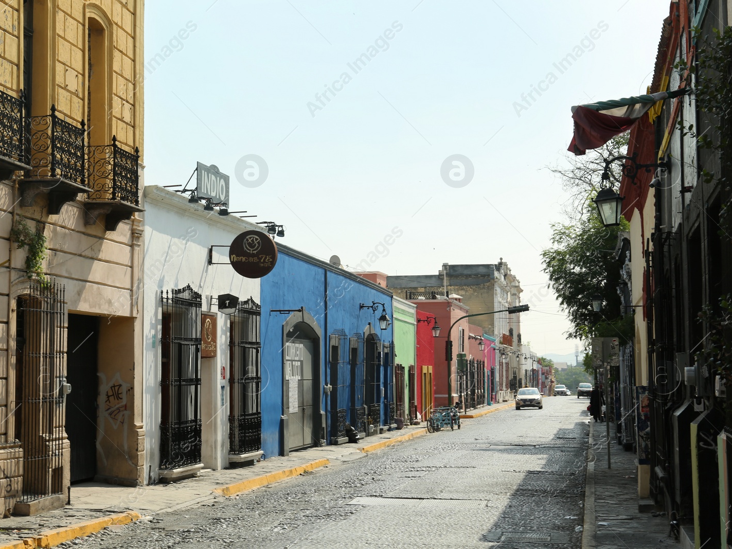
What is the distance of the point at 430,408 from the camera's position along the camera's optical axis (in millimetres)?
40510

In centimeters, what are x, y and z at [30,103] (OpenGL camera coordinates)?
(-472, 240, -1213)

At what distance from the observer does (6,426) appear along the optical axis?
11067 mm

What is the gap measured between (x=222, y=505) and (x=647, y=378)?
24.4 feet

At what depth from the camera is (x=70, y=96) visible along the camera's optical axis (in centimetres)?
1283

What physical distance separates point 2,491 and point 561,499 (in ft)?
26.5

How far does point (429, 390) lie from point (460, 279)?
3388 centimetres

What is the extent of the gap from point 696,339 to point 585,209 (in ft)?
70.9

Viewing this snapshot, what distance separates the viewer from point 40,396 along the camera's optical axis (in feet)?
38.7

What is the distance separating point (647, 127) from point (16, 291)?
9917mm

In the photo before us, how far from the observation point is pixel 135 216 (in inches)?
571

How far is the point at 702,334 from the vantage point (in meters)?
9.25

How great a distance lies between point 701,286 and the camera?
9.94 m

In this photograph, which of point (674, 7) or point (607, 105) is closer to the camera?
point (607, 105)

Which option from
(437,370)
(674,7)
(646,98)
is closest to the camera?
(646,98)

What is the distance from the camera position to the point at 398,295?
6579 centimetres

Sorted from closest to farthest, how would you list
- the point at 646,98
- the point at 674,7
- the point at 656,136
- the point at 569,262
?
the point at 646,98 < the point at 674,7 < the point at 656,136 < the point at 569,262

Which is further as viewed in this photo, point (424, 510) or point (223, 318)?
point (223, 318)

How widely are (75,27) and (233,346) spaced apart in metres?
7.52

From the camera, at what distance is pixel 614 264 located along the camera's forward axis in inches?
1192

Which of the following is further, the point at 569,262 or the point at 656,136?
the point at 569,262

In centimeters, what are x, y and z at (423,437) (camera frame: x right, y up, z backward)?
(206, -586, -3129)

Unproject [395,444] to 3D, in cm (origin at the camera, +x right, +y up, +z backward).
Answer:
(95, -542, -2761)
